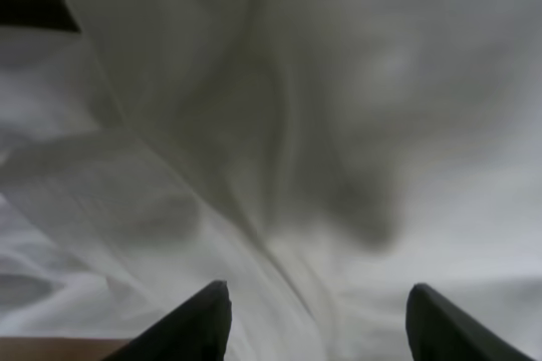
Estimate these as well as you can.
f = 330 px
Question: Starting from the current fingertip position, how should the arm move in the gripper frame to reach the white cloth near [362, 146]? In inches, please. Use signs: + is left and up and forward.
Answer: [-0.7, +1.1, +2.2]

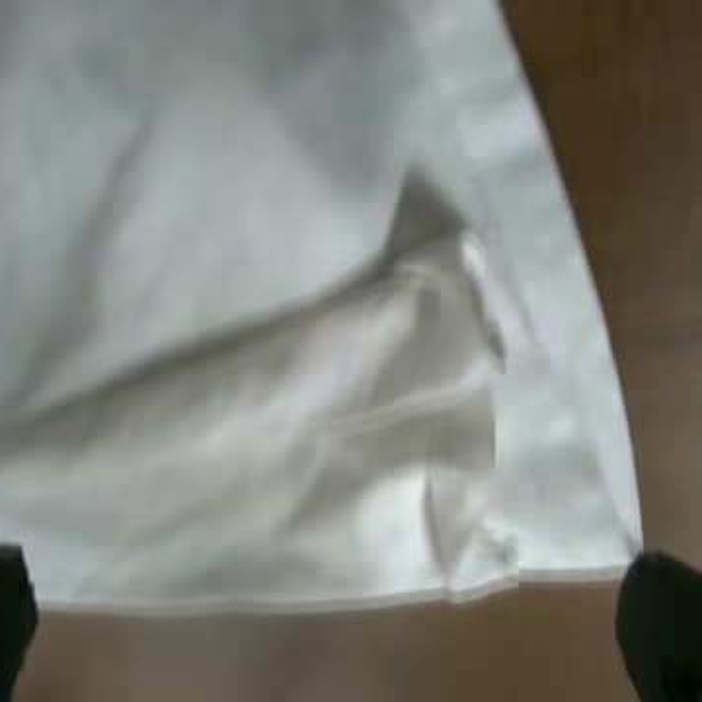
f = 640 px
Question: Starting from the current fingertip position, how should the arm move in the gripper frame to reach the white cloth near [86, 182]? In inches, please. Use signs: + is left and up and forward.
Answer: [+3.2, +1.4, +5.5]

